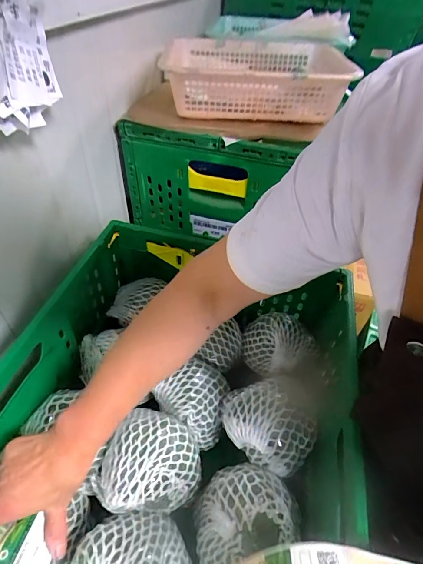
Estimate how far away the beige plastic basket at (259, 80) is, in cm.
67.9
